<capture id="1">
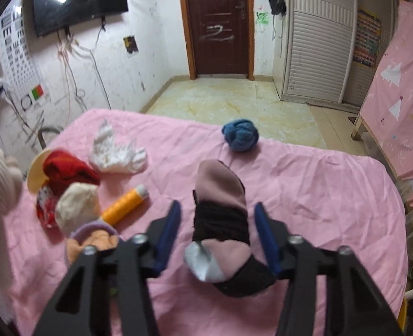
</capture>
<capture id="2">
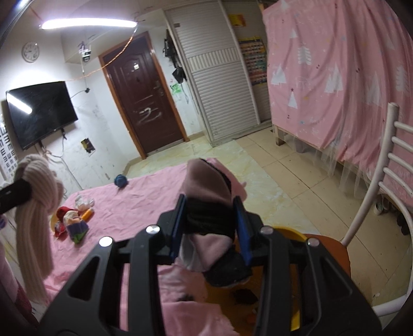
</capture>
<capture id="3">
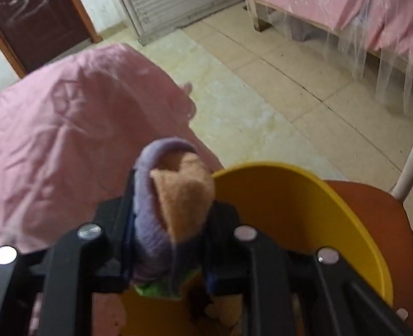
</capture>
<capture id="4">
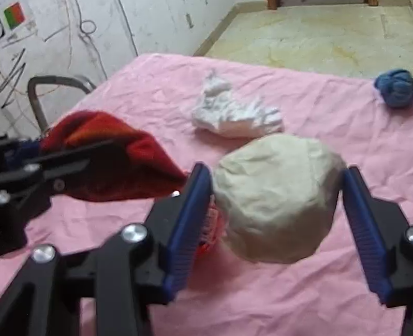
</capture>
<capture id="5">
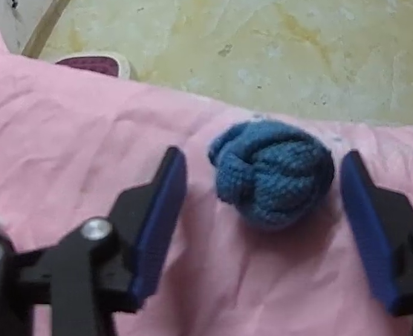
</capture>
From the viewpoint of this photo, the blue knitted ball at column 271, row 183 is 10.5 cm away.
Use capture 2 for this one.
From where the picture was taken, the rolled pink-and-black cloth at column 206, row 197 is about 10.4 cm away.
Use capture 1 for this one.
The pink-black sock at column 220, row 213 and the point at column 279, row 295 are 7.5 cm apart.
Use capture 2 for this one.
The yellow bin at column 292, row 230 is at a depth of 25.1 cm.
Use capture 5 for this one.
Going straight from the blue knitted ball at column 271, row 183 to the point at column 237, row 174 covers 1.0 cm.
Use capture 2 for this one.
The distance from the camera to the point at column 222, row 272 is 7.4 cm.
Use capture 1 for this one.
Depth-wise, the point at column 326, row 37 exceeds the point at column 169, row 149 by 82.1 cm.
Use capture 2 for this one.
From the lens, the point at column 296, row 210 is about 94.6 cm away.
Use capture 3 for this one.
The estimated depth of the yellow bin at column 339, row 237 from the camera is 22.3 cm.
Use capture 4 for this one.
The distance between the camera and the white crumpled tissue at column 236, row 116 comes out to 26.3 cm.
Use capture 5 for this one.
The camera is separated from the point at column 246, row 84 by 108.8 cm.
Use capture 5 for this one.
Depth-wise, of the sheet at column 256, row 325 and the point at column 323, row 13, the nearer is the sheet at column 256, row 325.
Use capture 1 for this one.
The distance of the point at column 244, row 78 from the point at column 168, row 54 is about 116.0 cm.
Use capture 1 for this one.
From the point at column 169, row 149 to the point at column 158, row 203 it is 6.9 cm.
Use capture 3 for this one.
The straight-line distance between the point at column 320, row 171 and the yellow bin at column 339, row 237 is 77.7 cm.
